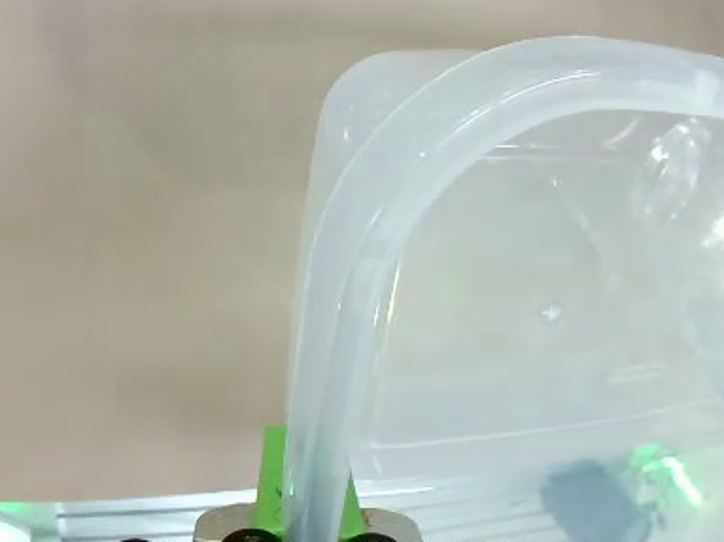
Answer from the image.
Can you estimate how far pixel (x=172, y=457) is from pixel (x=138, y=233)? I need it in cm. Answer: 14
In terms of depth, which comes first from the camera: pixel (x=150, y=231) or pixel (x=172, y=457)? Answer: pixel (x=150, y=231)
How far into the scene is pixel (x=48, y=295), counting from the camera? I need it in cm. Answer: 31
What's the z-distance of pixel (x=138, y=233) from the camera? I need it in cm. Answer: 32
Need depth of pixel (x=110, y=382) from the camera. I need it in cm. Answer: 34
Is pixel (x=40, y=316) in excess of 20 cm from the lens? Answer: yes
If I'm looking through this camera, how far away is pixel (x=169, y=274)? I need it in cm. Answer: 33
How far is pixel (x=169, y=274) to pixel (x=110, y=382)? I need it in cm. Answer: 7
